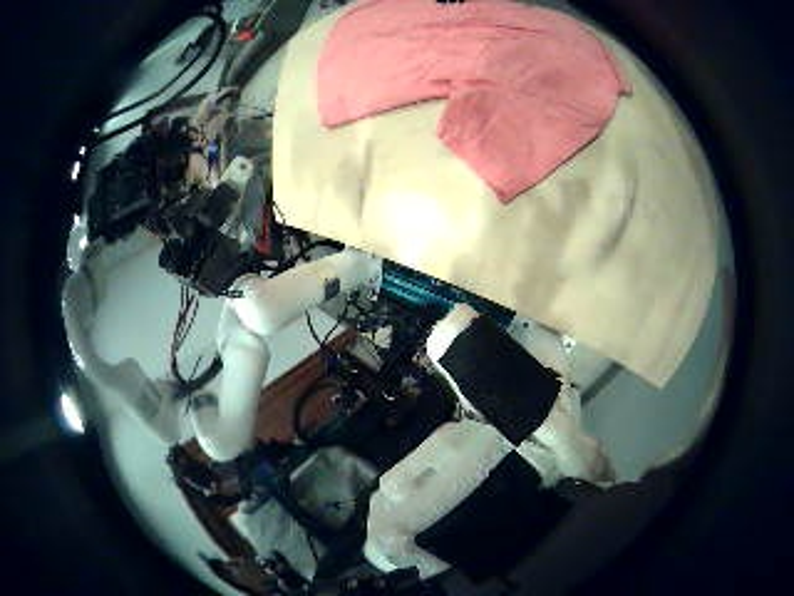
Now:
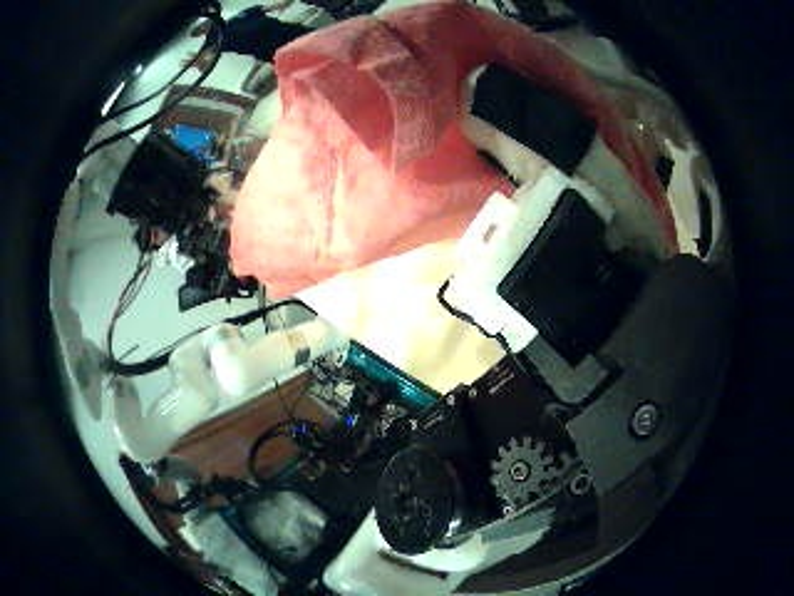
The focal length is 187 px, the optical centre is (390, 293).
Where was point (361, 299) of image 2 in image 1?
[386, 211]
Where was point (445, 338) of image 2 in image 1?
[487, 230]
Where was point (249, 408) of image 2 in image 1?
[295, 374]
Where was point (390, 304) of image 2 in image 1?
[419, 206]
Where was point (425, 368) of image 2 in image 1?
[469, 273]
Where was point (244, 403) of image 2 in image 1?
[290, 371]
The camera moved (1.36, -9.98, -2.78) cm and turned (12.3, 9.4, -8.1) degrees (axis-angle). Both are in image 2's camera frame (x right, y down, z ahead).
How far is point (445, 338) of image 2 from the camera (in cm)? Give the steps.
In image 1: (487, 230)
Lens distortion: too large to triangulate
Depth: about 32.3 cm
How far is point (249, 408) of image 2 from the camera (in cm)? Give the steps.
In image 1: (295, 374)
Lens distortion: too large to triangulate
Depth: about 111.9 cm
